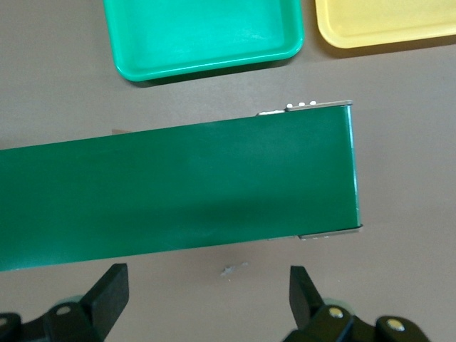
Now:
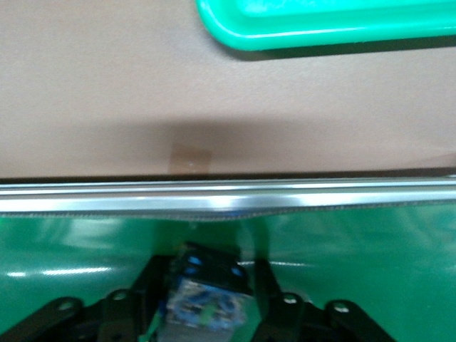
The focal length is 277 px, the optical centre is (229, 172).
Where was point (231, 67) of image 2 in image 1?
[136, 91]
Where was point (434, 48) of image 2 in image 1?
[224, 74]
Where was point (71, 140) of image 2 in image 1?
[61, 133]
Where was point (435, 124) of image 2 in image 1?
[235, 106]
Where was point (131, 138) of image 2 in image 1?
[91, 129]
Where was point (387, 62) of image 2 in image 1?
[206, 81]
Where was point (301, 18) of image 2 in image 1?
[161, 67]
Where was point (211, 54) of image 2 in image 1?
[126, 86]
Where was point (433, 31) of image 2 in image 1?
[210, 66]
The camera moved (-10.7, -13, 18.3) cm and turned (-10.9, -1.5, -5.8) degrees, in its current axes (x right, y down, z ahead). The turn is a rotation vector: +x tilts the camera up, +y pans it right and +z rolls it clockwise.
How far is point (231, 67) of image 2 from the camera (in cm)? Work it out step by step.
In image 1: (136, 91)
Lens distortion: small
With the camera's turn undone = (136, 91) rotated by (10.9, 1.5, 5.8) degrees = (149, 21)
Shift in x = 149 - 231 = -82 px
Pixels from centre = 149 - 229 = -80 px
Depth = (focal length * move right - pixels from centre * move ahead) / shift = (277 * (-10.7) - (-80) * 18.3) / (-82) = (-2963.9 - (-1464)) / (-82) = -1499.9 / (-82) = 18.3 cm
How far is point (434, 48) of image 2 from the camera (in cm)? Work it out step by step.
In image 1: (224, 74)
Lens distortion: small
With the camera's turn undone = (224, 74) rotated by (10.9, 1.5, 5.8) degrees = (245, 10)
Shift in x = 245 - 434 = -189 px
Pixels from centre = 245 - 229 = 16 px
Depth = (focal length * move right - pixels from centre * move ahead) / shift = (277 * (-10.7) - 16 * 18.3) / (-189) = (-2963.9 - 292.8) / (-189) = -3256.7 / (-189) = 17.2 cm
